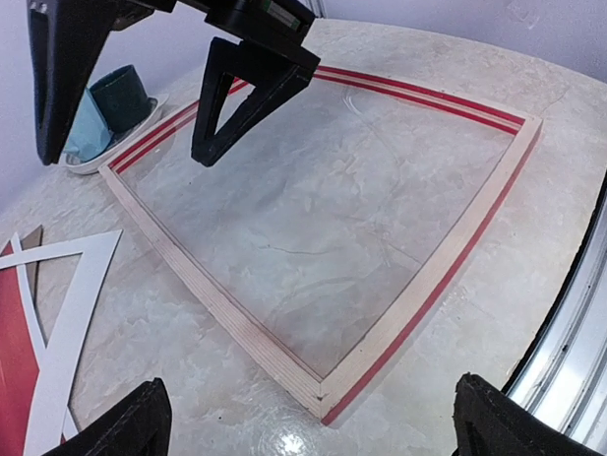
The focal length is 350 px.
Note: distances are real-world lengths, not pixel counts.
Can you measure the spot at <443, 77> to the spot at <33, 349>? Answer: Around 570 mm
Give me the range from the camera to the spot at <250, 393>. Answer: Around 202 mm
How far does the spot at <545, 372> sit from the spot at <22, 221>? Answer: Around 678 mm
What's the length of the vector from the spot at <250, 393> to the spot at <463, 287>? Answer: Around 157 mm
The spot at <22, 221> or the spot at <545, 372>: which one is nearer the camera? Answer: The spot at <545, 372>
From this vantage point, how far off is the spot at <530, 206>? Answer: Around 242 mm
